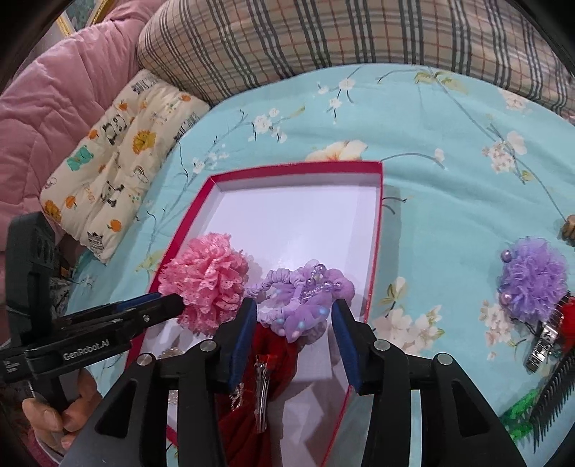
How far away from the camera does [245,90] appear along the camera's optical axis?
1.228 feet

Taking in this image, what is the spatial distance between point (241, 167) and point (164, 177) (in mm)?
195

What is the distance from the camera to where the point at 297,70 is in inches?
12.08

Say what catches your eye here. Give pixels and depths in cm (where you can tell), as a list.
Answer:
- red bow (272, 359): 13.2 cm
- cartoon-print cushion (115, 158): 34.1 cm
- purple tulle hair clip (531, 283)
- purple beaded scrunchie (306, 301): 14.2 cm
- black comb (553, 391)
- pink scrunchie (208, 283): 16.4 cm

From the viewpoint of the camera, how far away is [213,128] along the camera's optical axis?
347mm

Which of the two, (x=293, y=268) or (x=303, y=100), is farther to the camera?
(x=303, y=100)

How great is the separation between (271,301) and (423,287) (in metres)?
0.113

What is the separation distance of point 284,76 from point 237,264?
14.41 inches

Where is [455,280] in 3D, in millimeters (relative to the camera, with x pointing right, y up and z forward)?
(124, -26, 133)

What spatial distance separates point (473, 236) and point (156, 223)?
1.331ft

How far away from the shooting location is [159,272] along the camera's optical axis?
210 millimetres

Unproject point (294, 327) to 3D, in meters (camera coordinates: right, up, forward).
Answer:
(0.002, -0.050, 0.131)

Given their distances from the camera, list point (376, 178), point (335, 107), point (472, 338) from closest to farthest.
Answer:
point (472, 338) → point (376, 178) → point (335, 107)

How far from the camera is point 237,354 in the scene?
0.074 m

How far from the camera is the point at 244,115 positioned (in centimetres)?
32.0

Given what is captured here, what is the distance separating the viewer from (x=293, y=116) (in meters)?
0.273

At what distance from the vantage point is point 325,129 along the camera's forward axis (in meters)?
0.244

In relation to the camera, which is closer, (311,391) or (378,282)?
(311,391)
